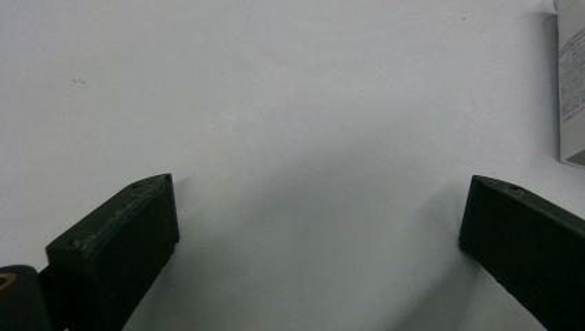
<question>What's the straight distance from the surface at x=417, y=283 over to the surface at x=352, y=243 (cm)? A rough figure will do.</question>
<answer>2 cm</answer>
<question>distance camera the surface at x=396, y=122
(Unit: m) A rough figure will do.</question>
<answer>0.12 m</answer>
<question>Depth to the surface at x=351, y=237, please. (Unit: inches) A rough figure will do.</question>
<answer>4 in</answer>
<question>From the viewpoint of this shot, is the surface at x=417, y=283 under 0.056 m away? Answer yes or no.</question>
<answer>No</answer>
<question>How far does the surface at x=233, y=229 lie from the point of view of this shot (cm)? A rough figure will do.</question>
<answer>10 cm</answer>
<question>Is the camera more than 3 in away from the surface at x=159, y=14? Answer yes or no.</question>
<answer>Yes</answer>
